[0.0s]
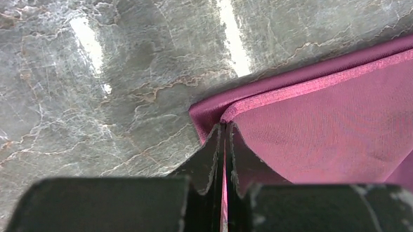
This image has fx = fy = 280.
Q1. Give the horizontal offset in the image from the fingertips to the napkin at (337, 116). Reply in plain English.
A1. I'd say 2.8 inches right.

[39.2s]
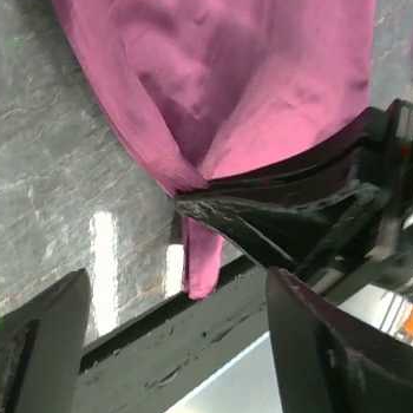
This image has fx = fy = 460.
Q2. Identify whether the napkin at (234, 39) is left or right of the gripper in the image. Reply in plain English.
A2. The napkin at (234, 39)? right.

